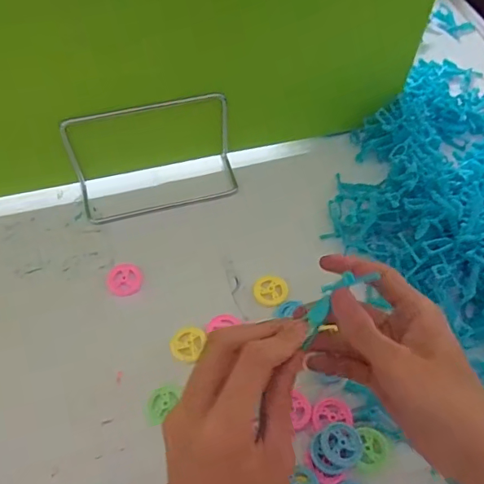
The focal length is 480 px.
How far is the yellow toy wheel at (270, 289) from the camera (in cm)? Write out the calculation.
Edges: (252, 291), (289, 291)
True span ≈ 3.2 cm
Apparent span = 289 − 252 = 37 px
Distance from the camera = focal length × true span ÷ apparent span = 480 × 3.2 ÷ 37 = 41.5 cm
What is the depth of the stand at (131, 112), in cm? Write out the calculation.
Edges: (73, 170), (228, 142)
True span ≈ 14.9 cm
Apparent span = √((228 − 73)² + (170 − 142)²) = 158 px
Distance from the camera = focal length × true span ÷ apparent span = 480 × 14.9 ÷ 158 = 45.3 cm
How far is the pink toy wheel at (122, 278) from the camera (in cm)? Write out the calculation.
Edges: (106, 280), (142, 280)
True span ≈ 3.2 cm
Apparent span = 142 − 106 = 36 px
Distance from the camera = focal length × true span ÷ apparent span = 480 × 3.2 ÷ 36 = 42.7 cm
